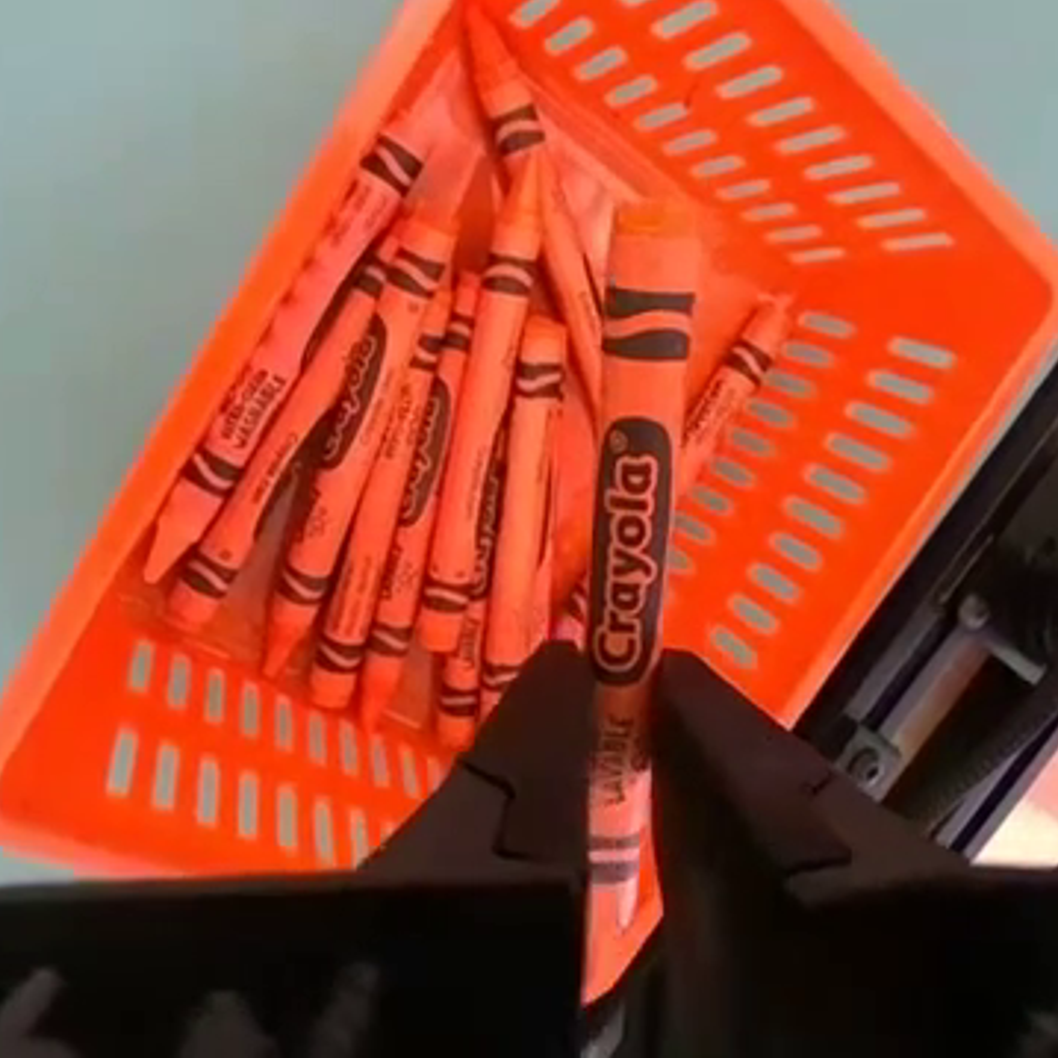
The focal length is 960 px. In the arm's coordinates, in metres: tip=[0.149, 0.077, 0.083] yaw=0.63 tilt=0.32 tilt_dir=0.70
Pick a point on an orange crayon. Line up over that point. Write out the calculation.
Orange crayon: pixel (623, 543)
Spot straight below the gripper: (455, 500)
Gap right in the image ≈ -0.005 m, after correcting for the viewing angle (in raw pixels, the point is right of the landing spot)
Gap up in the image ≈ 0.022 m, after correcting for the viewing angle (in raw pixels, the point is below the landing spot)
Image right, in the arm's axes = (cos(yaw), sin(yaw)) = (cos(0.63), sin(0.63)) = (0.808, 0.589)
Image up, in the arm's axes = (-sin(yaw), cos(yaw)) = (-0.589, 0.808)
Move = gap right * image right + gap up * image up = -0.005 * (0.808, 0.589) + 0.022 * (-0.589, 0.808) = (-0.017, 0.015) m
Target = tip + move = (0.149, 0.077) + (-0.017, 0.015) = (0.132, 0.092) m
Distance to move = sqrt((-0.017)^2 + 0.015^2) = 0.023 m
Already lined up (within 0.02 m)? 0.023 >= 0.02, so no
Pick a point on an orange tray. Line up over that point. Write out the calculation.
Orange tray: pixel (873, 263)
Spot straight below the gripper: (455, 500)
Gap right in the image ≈ 0.077 m
Gap up in the image ≈ 0.041 m
Image right, in the arm's axes = (cos(yaw), sin(yaw)) = (cos(0.63), sin(0.63)) = (0.808, 0.589)
Image up, in the arm's axes = (-sin(yaw), cos(yaw)) = (-0.589, 0.808)
Move = gap right * image right + gap up * image up = 0.077 * (0.808, 0.589) + 0.041 * (-0.589, 0.808) = (0.038, 0.078) m
Target = tip + move = (0.149, 0.077) + (0.038, 0.078) = (0.187, 0.155) m
Distance to move = sqrt(0.038^2 + 0.078^2) = 0.087 m
Already lined up (within 0.02 m)? 0.087 >= 0.02, so no
